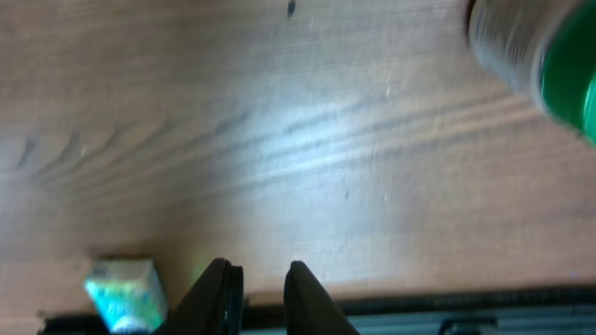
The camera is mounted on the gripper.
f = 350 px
The side offset from the fingertips to the green-lidded jar works out to 10.8 centimeters right.
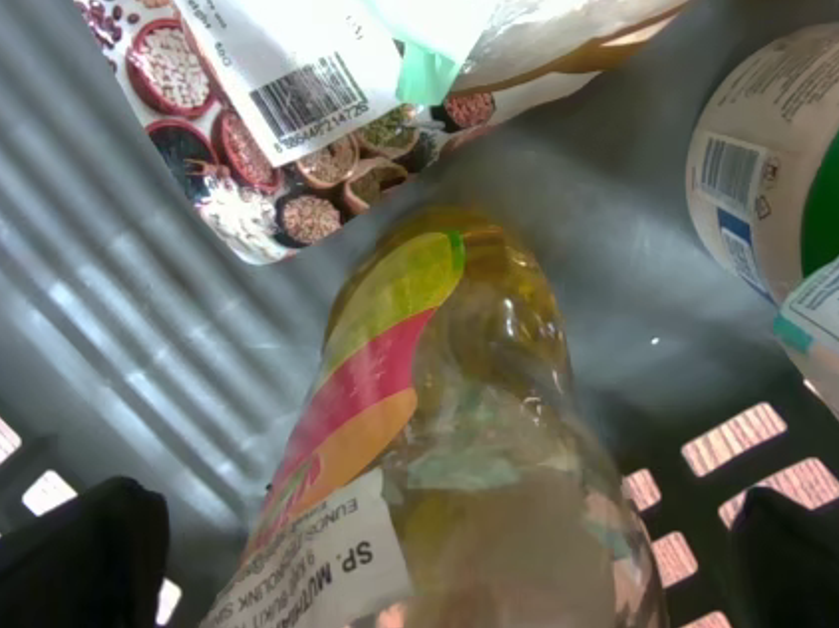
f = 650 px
The side offset from the fingertips to the barcode label at (313,96) works out to 2.6 centimeters left.
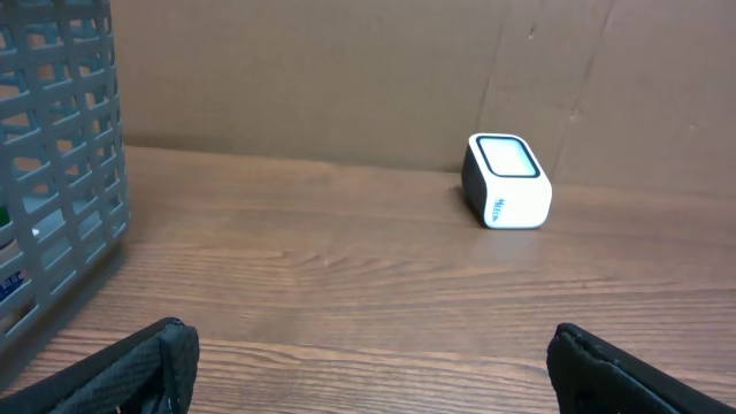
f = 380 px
The side offset from the fingertips to the grey basket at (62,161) works out to 20.2 centimeters left.
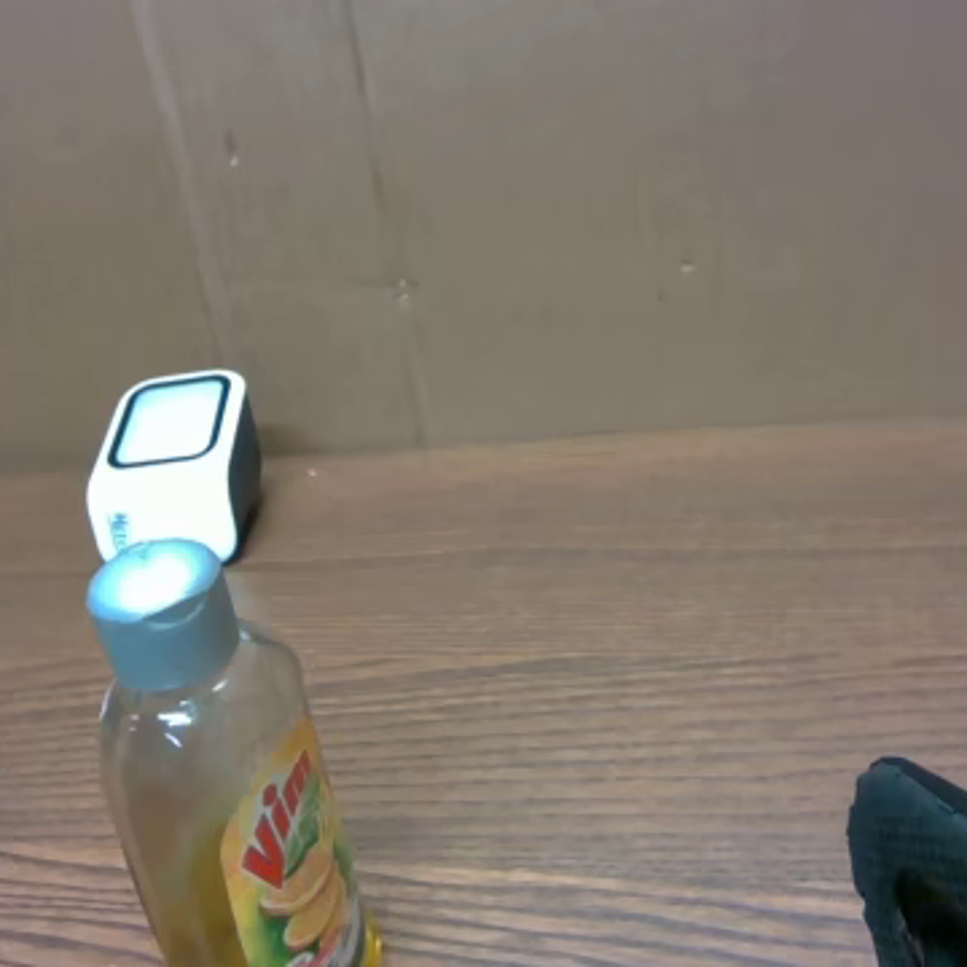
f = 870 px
The side offset from the fingertips to the bottle works out to 5.2 centimeters left.
